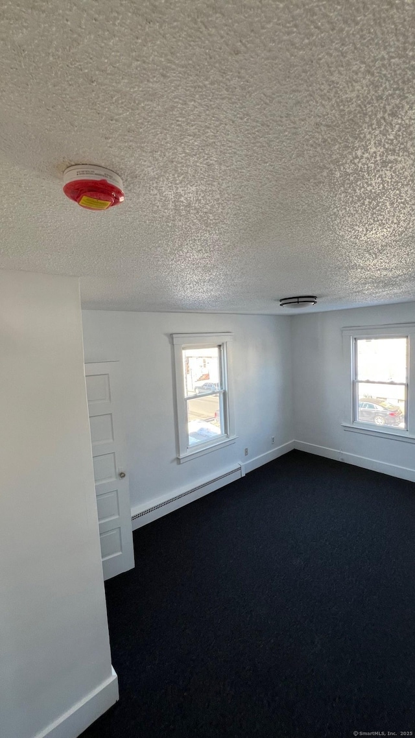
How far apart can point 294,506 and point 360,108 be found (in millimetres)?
4037

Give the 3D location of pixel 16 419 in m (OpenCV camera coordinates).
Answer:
(-0.89, 0.24, 1.43)

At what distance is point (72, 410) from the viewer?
62.3 inches

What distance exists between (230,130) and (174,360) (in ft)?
10.7

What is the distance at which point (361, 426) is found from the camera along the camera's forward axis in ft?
15.5

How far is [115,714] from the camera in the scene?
1.79 m

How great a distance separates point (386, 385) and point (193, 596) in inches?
145

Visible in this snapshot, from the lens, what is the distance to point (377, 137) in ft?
1.86

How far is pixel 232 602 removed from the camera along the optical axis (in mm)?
2512

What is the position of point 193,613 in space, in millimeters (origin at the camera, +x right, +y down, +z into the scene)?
(-109, 1921, 2420)

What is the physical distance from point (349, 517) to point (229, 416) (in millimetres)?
1894

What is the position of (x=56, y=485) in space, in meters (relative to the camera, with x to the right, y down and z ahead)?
(-0.76, 0.59, 1.55)

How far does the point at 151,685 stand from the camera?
1932 mm

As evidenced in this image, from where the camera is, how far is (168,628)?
2311mm

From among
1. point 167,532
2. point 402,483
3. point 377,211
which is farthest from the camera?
point 402,483

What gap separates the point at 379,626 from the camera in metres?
2.24

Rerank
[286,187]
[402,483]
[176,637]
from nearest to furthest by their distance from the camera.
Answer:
[286,187] < [176,637] < [402,483]

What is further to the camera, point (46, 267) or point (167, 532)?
point (167, 532)

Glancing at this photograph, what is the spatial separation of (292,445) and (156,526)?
3.04 meters

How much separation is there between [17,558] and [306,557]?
255 centimetres

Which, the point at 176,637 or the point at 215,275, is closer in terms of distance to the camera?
the point at 215,275

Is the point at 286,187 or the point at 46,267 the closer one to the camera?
the point at 286,187

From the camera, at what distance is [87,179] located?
2.02 ft
